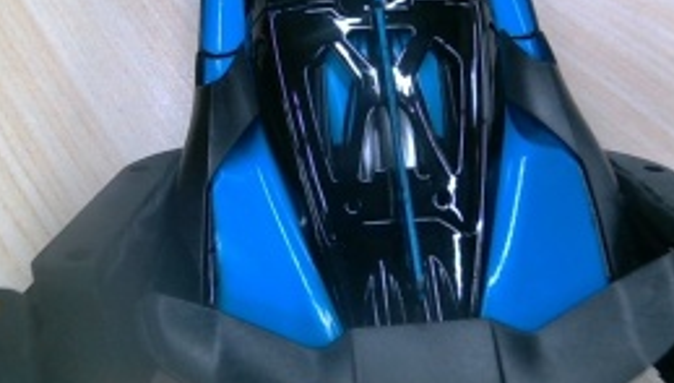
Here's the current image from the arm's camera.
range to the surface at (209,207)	7 centimetres
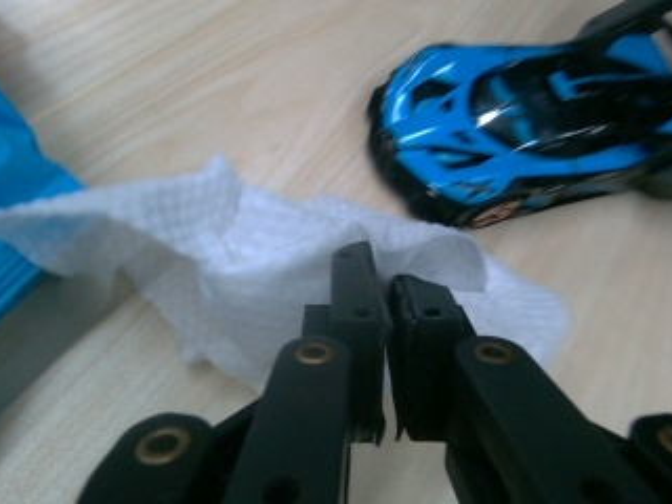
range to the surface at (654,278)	18 centimetres
